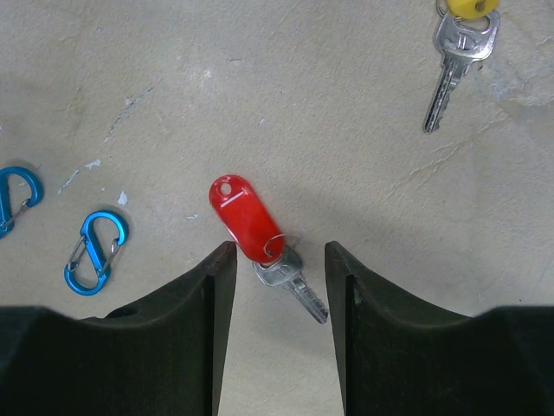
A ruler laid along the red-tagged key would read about 4.9 cm.
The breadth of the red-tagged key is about 2.1 cm.
